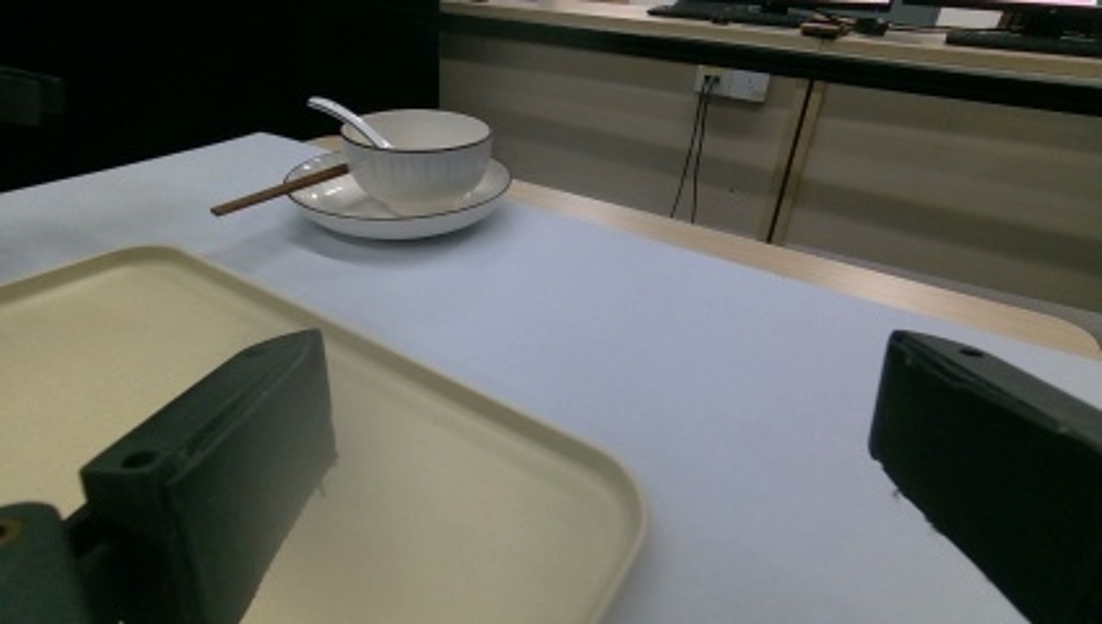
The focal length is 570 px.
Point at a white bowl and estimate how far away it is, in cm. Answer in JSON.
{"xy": [419, 175], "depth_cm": 40.0}
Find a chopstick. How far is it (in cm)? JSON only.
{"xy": [333, 172], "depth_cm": 45.8}
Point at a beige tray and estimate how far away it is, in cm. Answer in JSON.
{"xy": [476, 521], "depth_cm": 21.8}
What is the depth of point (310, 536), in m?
0.209
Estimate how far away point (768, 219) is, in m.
1.485
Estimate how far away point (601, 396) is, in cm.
28.7
